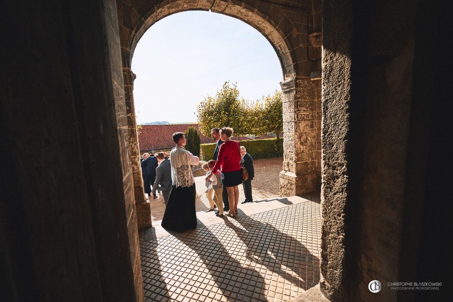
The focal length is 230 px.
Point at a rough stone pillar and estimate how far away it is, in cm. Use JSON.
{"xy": [136, 152], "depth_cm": 396.3}
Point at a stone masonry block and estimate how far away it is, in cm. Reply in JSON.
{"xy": [143, 214], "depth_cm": 402.8}
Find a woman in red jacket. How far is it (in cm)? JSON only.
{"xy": [229, 167], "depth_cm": 428.8}
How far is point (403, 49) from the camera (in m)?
1.665
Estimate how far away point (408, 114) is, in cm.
165.7
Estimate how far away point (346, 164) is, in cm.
193.1
